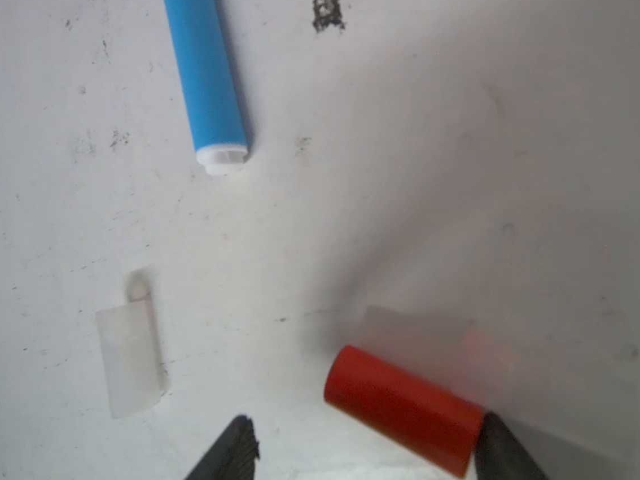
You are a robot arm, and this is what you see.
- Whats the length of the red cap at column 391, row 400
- 39 mm
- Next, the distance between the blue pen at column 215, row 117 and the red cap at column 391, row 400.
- 89 mm
